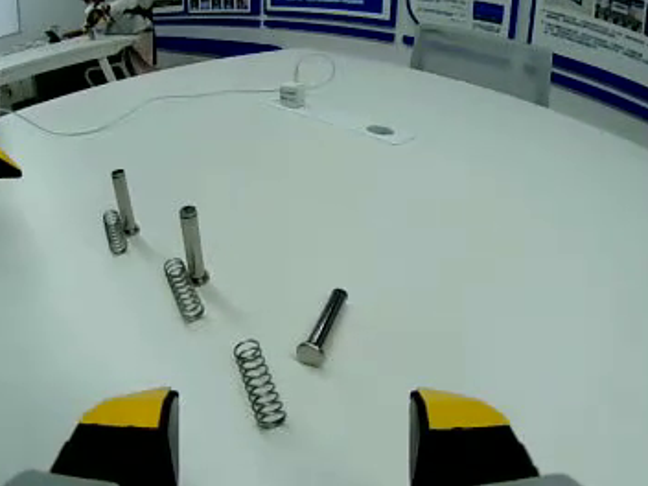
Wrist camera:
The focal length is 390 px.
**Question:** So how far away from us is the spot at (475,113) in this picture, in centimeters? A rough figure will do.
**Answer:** Around 69 cm

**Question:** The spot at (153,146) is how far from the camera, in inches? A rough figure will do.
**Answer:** Around 18 in

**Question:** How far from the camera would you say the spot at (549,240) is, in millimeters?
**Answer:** Around 337 mm

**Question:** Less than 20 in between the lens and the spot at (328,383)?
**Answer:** Yes

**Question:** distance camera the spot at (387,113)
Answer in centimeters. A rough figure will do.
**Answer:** Around 63 cm

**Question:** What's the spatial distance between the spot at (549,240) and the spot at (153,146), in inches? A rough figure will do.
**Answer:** Around 19 in

